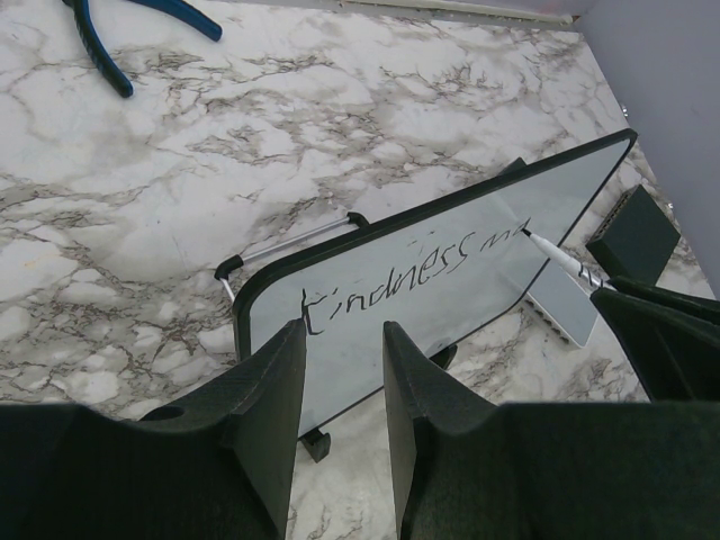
Of the two upright gridlines in a rule-of-thirds overlay, which one, right or left, is more distant from the marker at (568,263)? Format: JSON
Answer: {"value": "left"}
If you push the marker at (568,263) toward the centre of the photo, on which side of it are you, left or right? Format: JSON
Answer: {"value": "right"}
